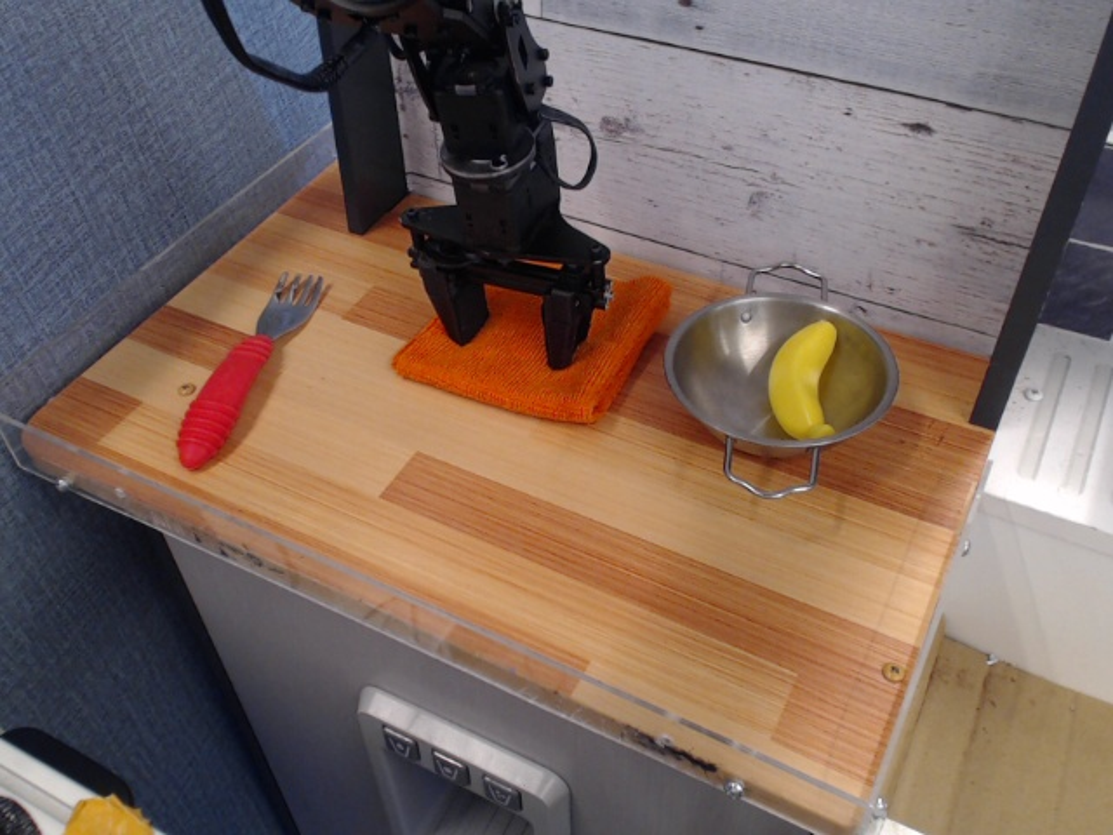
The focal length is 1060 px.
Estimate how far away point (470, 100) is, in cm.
41.5
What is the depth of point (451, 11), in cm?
35.2
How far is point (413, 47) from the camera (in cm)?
40.8
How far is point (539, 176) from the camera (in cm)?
46.3
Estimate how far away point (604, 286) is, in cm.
46.7
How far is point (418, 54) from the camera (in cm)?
41.4
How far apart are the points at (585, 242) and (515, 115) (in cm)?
6.3
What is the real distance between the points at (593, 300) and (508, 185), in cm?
6.5
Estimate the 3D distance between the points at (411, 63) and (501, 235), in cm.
8.2
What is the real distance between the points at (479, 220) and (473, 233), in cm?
0.9
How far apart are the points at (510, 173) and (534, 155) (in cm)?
2.7
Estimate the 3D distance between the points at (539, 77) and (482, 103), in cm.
3.5
